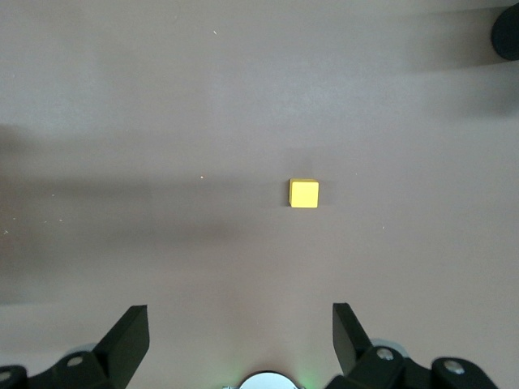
1. Hey, is the hand aimed at the yellow block to within about 5 centimeters? True or false?
False
2. how far till the fingertips are even with the yellow block
43.3 centimeters
